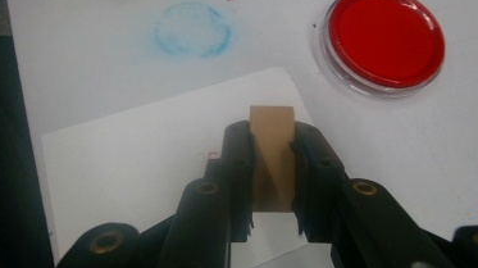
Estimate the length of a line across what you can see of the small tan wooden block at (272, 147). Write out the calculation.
True size: about 3.5 cm
Edges: (272, 107), (272, 210)
Apparent size = 210 - 107 = 103 px
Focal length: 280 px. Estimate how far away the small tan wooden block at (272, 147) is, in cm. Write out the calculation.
Distance from the camera = focal length * true size / apparent size = 280 * 3.5 / 103 = 9.5 cm
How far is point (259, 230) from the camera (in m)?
0.145
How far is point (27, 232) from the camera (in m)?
0.136
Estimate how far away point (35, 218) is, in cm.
13.9
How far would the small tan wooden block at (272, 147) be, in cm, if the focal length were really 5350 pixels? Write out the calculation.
Distance from the camera = focal length * true size / apparent size = 5350 * 3.5 / 103 = 181.8 cm
